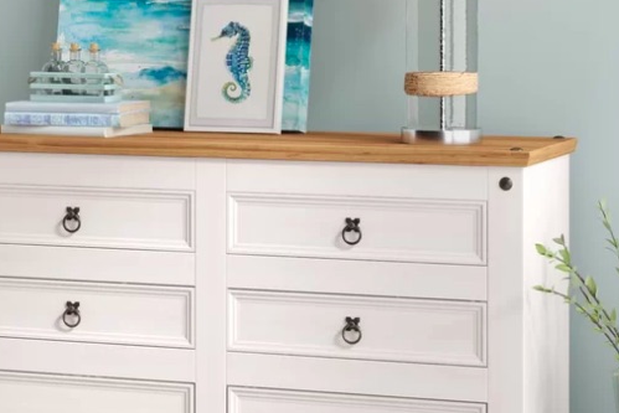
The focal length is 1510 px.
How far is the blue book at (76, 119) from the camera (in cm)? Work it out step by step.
Edge pixels: (3, 118), (148, 120)
Physical size ≈ 30.8 cm
Apparent size = sqrt((148 - 3)^2 + (120 - 118)^2) = 145 px
Depth = focal length * physical size / apparent size = 1510 * 30.8 / 145 = 320.7 cm
